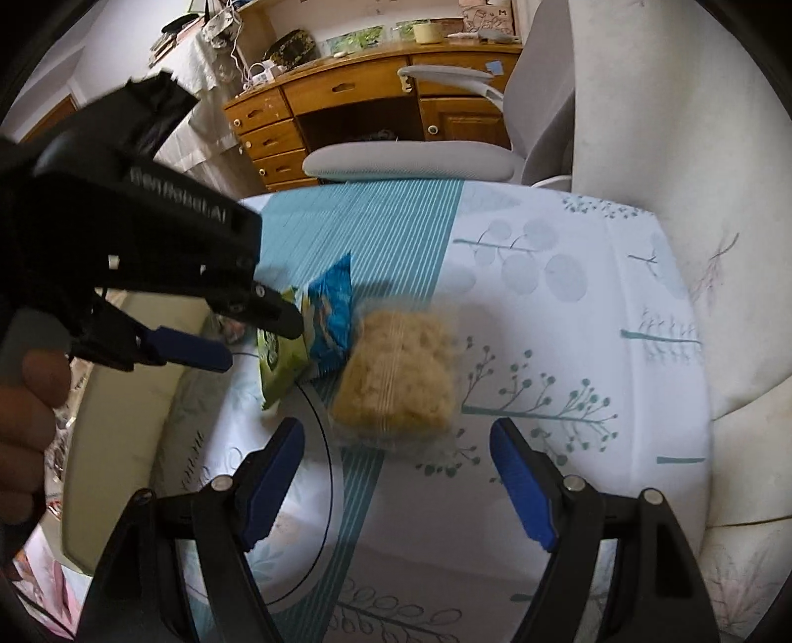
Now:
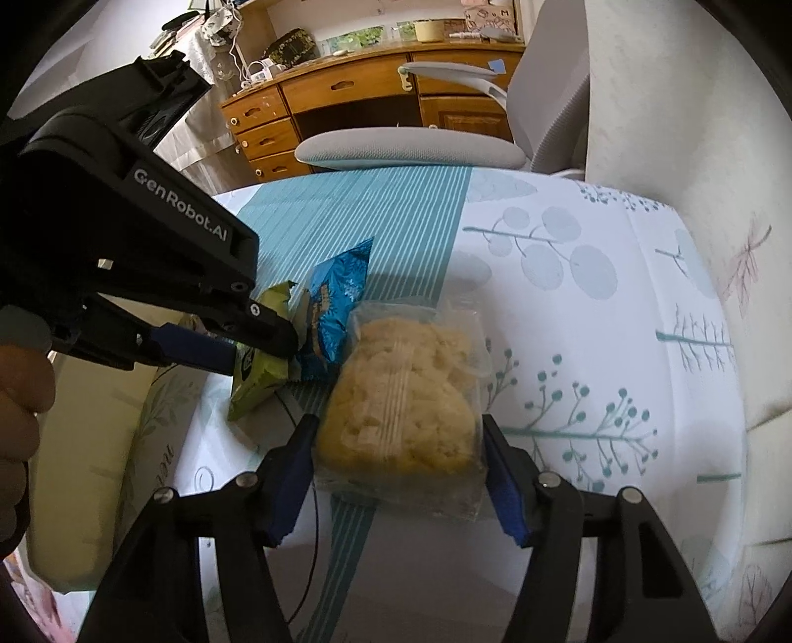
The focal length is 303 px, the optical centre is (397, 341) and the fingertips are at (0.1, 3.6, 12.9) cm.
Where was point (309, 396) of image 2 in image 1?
[326, 385]
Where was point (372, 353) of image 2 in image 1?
[373, 337]
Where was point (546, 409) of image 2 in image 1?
[517, 394]
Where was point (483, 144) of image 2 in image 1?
[475, 156]
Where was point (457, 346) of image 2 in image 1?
[439, 330]
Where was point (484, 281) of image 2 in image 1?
[469, 288]
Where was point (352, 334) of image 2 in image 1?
[358, 325]
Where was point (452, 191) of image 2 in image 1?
[445, 204]
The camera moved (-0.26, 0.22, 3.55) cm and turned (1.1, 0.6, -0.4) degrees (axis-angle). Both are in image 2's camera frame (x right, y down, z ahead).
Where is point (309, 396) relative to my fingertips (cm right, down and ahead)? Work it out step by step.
Same point in image 1: (326, 385)
Lens distortion: too large to triangulate
Depth by eye ~ 15.0 cm
Right of the camera ~ -4.6 cm
Down from the camera ~ 2.8 cm
From the fingertips = (right, down, depth) - fingertips = (-4.6, 2.8, 15.0) - (0.1, 3.6, 12.9) = (-4.7, -0.8, 2.1) cm
Would closing now pinch that exact spot? no
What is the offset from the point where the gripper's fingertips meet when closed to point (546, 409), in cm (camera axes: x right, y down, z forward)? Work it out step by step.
Same point in image 1: (517, 394)
Lens distortion: too large to triangulate
Depth by eye ~ 12.6 cm
Right of the camera ~ 6.9 cm
Down from the camera ~ 3.2 cm
From the fingertips = (right, down, depth) - fingertips = (6.9, 3.2, 12.6) - (0.1, 3.6, 12.9) = (6.8, -0.4, -0.3) cm
Would closing now pinch that exact spot? no
